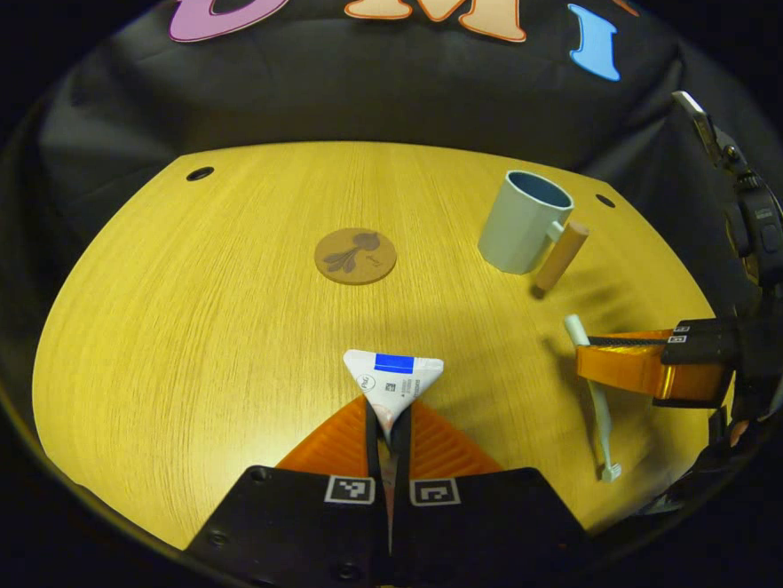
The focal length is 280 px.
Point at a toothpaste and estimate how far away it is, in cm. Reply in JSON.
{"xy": [391, 377], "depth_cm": 13.0}
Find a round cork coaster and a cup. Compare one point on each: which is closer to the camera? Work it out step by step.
Round cork coaster: pixel (356, 255), depth ≈ 29.8 cm
Cup: pixel (525, 226), depth ≈ 25.0 cm
Compare the depths: 25.0 < 29.8
Closer to the camera: cup
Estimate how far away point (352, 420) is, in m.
0.12
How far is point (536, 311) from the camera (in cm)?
27.1
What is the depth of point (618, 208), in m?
0.49
